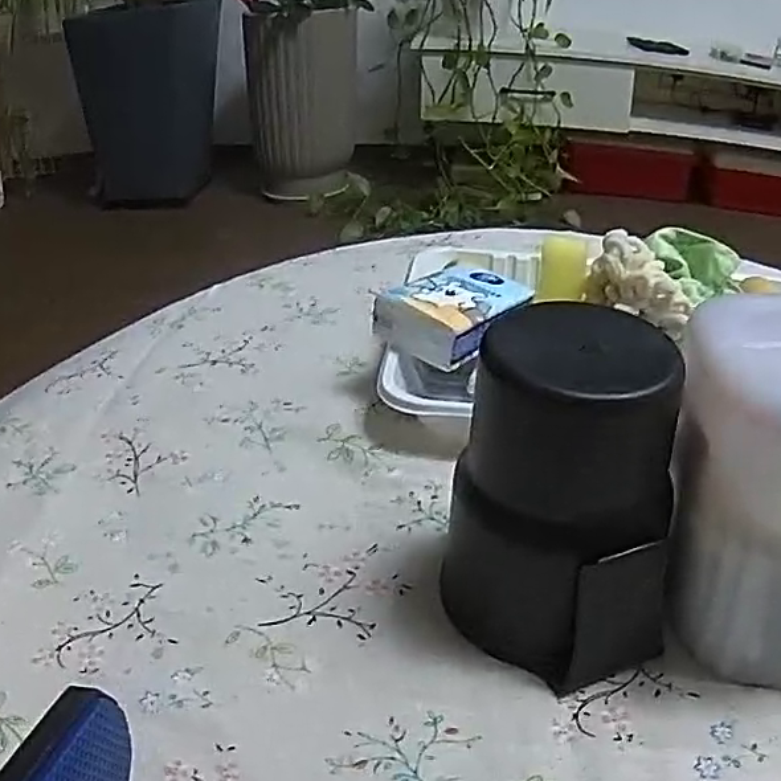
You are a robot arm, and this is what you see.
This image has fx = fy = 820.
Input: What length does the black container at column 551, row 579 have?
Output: 136 millimetres
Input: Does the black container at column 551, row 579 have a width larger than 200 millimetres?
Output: No
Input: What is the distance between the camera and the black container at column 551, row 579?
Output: 275 millimetres
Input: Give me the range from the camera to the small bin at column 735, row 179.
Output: 2019 millimetres
